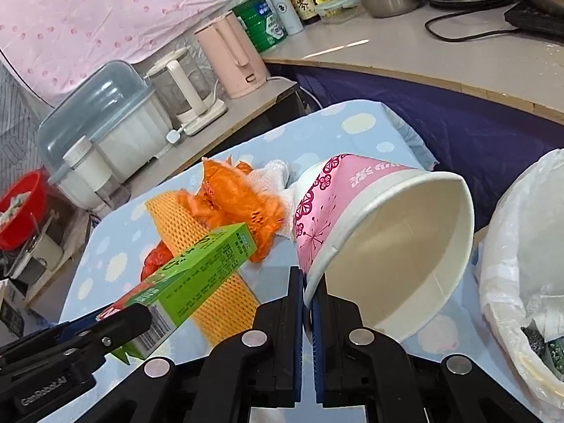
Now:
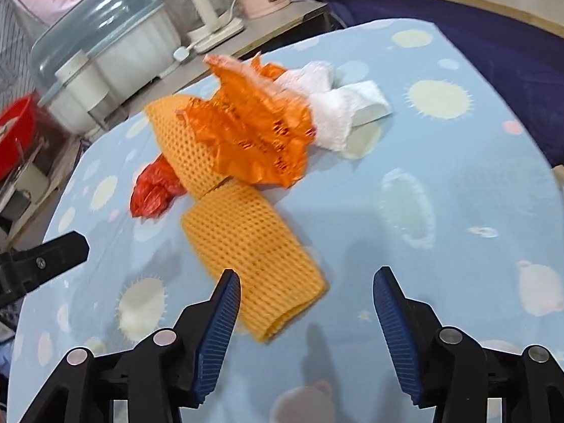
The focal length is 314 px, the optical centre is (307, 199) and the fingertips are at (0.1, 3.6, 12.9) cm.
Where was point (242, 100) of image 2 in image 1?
[223, 193]
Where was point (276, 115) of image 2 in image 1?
[252, 206]
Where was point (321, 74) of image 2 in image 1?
[277, 172]
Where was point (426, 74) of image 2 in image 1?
[367, 158]
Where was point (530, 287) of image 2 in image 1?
[431, 333]
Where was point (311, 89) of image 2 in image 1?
[270, 186]
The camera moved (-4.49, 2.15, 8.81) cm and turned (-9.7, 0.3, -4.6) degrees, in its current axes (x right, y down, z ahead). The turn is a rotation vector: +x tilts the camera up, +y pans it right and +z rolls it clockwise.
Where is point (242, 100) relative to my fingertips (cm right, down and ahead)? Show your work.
Match in image 1: (223, 193)
Lens distortion: too large to triangulate
Depth ≈ 24.7 cm
Right of the camera ≈ -5.3 cm
Down from the camera ≈ -8.2 cm
From the fingertips = (right, down, depth) − fingertips = (-5.3, -8.2, 24.7) − (0.1, 3.6, 12.9) = (-5.4, -11.8, 11.8) cm
Would closing now pinch that exact spot? no
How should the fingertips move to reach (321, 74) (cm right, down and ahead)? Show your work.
Match in image 1: (277, 172)
Lens distortion: too large to triangulate
Depth ≈ 29.4 cm
Right of the camera ≈ 1.4 cm
Down from the camera ≈ -12.4 cm
From the fingertips = (right, down, depth) − fingertips = (1.4, -12.4, 29.4) − (0.1, 3.6, 12.9) = (1.3, -16.0, 16.5) cm
Would closing now pinch that exact spot? no
